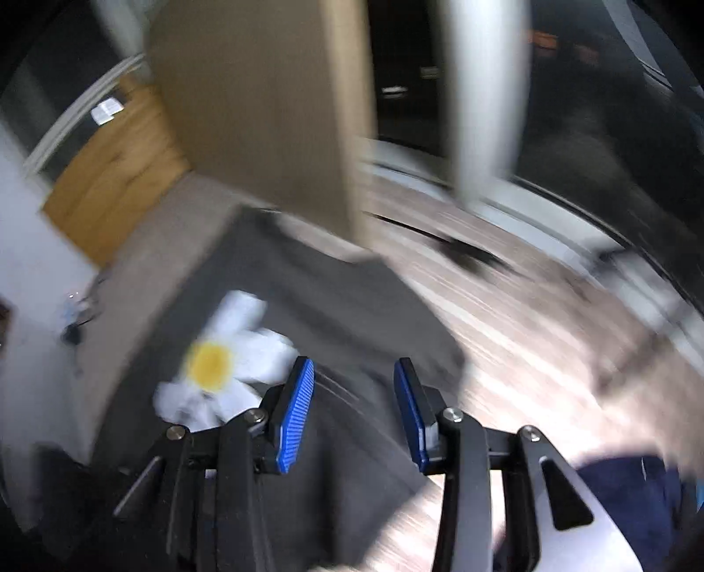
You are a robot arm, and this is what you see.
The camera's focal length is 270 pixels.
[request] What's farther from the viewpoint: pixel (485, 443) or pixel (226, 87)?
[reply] pixel (226, 87)
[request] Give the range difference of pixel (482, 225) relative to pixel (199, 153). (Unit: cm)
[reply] about -16.4 cm
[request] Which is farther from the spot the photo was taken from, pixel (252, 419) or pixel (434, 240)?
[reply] pixel (434, 240)
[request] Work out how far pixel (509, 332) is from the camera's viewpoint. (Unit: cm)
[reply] about 20.0 cm
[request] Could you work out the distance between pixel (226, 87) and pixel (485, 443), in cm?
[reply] about 38.2 cm
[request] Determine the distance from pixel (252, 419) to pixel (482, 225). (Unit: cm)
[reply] about 26.6 cm
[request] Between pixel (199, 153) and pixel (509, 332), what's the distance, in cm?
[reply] about 57.0 cm
